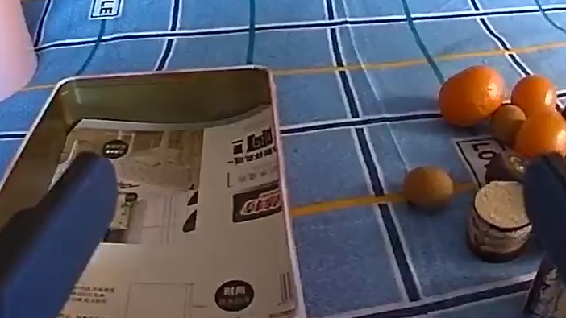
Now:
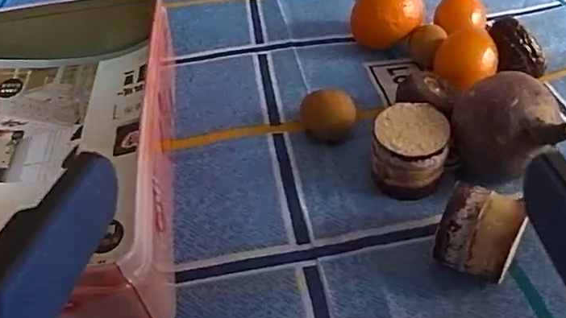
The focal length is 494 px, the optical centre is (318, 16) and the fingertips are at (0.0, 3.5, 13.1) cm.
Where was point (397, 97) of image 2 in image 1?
[488, 174]
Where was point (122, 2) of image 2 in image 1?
[233, 75]
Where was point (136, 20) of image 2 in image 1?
[241, 91]
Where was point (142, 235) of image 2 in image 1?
[303, 301]
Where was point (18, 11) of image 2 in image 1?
[130, 78]
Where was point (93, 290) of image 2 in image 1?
out of view
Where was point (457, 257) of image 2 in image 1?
[544, 310]
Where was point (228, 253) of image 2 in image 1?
[350, 310]
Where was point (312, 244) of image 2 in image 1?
[422, 301]
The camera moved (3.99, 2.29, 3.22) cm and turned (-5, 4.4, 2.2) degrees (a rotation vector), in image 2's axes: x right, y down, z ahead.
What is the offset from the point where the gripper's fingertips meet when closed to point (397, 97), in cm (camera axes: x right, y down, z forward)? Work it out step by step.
In image 1: (488, 174)
Lens distortion: too large to triangulate
Depth by eye ≈ 23.7 cm
Right of the camera ≈ 3.9 cm
Down from the camera ≈ 4.0 cm
From the fingertips = (right, down, depth) − fingertips = (3.9, 4.0, 23.7) − (0.0, 3.5, 13.1) = (3.9, 0.5, 10.6) cm
If I closed now, would that point be between the fingertips? no
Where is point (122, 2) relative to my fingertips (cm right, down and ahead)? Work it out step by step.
In image 1: (233, 75)
Lens distortion: too large to triangulate
Depth by eye ≈ 28.7 cm
Right of the camera ≈ -12.0 cm
Down from the camera ≈ -0.8 cm
From the fingertips = (right, down, depth) − fingertips = (-12.0, -0.8, 28.7) − (0.0, 3.5, 13.1) = (-12.0, -4.3, 15.6) cm
If I closed now, would that point be between the fingertips? no
